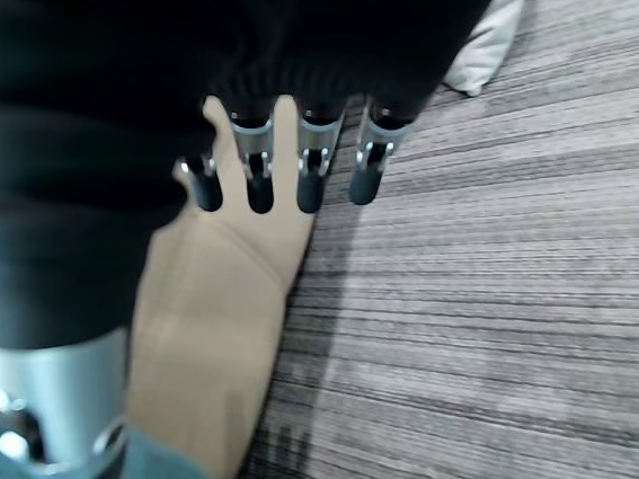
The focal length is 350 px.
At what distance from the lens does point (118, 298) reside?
60mm

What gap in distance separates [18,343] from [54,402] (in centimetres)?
1.4

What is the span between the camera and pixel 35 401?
0.057 m

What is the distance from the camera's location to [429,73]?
7.5cm

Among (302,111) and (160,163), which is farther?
(302,111)

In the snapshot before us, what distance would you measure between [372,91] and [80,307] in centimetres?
6.9

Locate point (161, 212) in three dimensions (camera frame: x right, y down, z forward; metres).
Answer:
(-0.027, -0.005, 0.059)

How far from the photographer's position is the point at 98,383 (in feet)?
0.206

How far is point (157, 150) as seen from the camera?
5.4cm

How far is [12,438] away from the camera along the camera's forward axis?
0.192ft

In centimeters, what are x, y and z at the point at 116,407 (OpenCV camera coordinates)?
(-4.2, 3.5, 6.9)

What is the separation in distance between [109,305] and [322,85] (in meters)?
0.058

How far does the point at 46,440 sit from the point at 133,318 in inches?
1.06

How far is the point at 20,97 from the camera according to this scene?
41 millimetres

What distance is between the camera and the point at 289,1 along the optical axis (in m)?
0.054

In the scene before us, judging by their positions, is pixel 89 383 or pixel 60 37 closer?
pixel 60 37

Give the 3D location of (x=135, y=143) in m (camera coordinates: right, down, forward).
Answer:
(-0.027, -0.014, 0.051)

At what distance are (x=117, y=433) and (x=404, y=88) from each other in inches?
3.72

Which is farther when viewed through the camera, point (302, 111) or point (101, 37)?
point (302, 111)

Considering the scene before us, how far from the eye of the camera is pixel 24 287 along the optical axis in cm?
5.0

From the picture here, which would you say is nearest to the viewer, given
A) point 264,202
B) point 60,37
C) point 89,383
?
point 60,37

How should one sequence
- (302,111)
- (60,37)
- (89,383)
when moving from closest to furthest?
(60,37) < (89,383) < (302,111)
